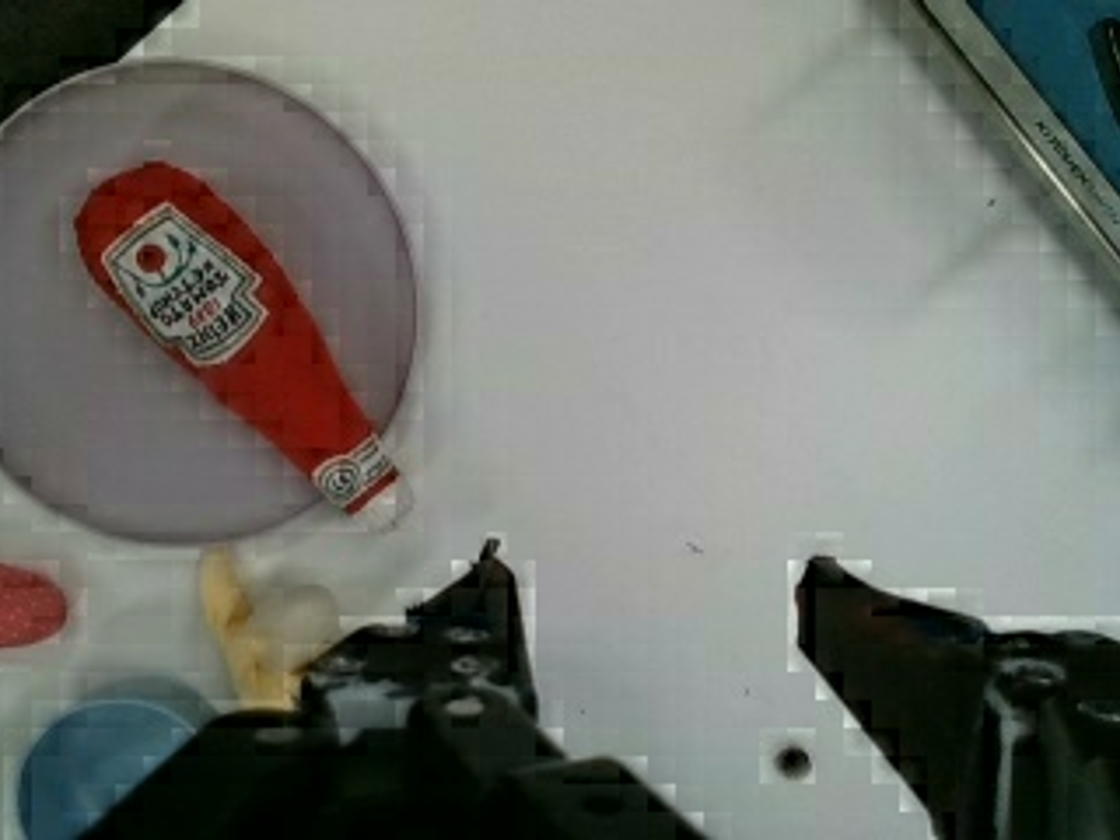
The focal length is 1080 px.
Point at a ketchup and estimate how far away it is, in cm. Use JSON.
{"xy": [229, 341], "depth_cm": 51.9}
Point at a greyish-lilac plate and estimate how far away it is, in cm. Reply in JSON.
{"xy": [47, 397], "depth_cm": 54.4}
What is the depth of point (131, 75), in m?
0.520
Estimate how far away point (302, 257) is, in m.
0.542
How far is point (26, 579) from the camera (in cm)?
55.4
